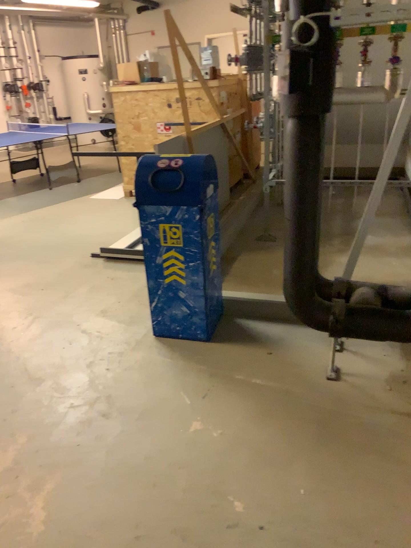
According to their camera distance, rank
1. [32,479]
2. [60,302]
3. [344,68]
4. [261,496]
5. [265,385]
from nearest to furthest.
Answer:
[261,496] < [32,479] < [265,385] < [60,302] < [344,68]

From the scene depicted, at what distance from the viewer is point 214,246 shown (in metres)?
2.75

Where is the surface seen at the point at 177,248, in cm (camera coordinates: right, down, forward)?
(-15, -11, 251)

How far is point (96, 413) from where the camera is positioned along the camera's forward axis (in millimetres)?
2188

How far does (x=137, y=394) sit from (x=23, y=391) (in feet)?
1.98

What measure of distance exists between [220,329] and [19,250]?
2.48 meters

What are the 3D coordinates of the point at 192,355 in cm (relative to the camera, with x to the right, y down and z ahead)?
(-7, 51, 262)

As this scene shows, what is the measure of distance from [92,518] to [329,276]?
2.44 m

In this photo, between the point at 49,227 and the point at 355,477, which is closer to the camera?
the point at 355,477

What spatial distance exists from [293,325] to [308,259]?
2.64 ft

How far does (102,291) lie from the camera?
345 centimetres

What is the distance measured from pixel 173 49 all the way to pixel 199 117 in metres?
0.90

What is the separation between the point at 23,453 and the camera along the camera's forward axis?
198 centimetres

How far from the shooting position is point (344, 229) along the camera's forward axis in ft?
14.1

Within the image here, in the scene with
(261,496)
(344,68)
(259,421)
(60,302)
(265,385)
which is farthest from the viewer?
(344,68)

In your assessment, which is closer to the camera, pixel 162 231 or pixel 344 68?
pixel 162 231

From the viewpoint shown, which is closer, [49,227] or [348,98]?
[348,98]

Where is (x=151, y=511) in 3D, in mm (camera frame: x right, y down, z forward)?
(-196, 907, 1683)

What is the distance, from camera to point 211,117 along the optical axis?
481cm

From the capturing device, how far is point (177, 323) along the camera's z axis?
2721 millimetres

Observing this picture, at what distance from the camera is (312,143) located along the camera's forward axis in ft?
6.21

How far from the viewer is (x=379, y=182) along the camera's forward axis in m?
2.73

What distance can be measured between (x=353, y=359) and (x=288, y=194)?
1060 millimetres
